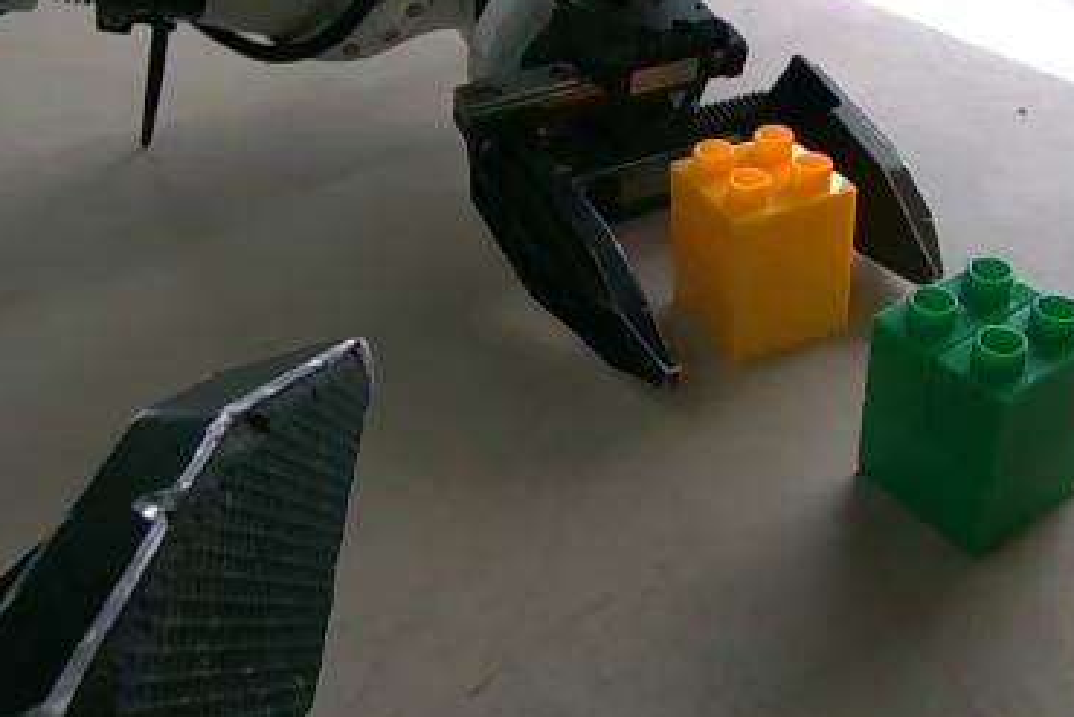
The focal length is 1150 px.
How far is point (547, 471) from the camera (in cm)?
23.4
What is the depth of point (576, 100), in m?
0.27
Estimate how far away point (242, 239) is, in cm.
31.2
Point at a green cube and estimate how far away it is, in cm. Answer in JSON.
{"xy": [988, 367], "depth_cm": 19.9}
